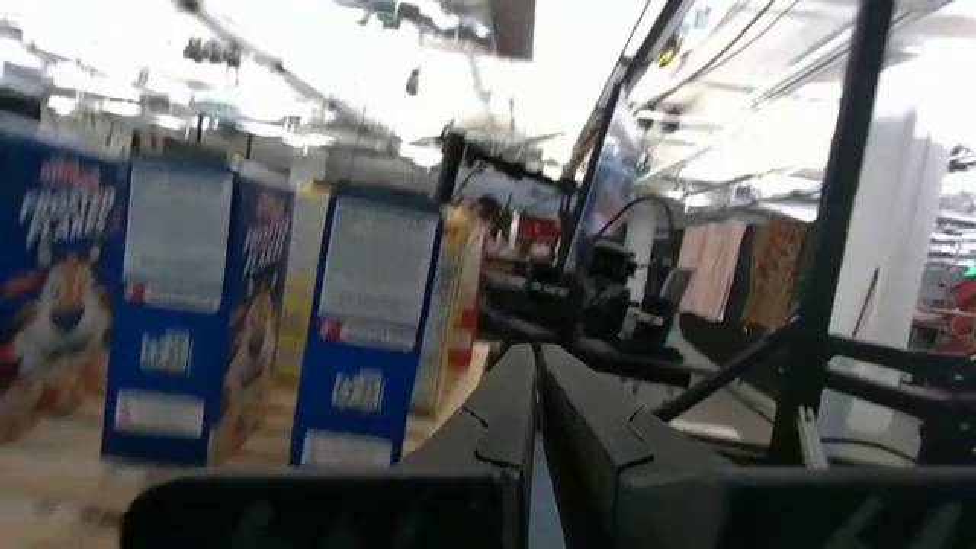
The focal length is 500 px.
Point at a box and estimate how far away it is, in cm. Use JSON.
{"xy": [199, 313], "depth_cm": 18.6}
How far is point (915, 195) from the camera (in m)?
3.665
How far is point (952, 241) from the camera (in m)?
3.888
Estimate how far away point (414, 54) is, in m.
4.485
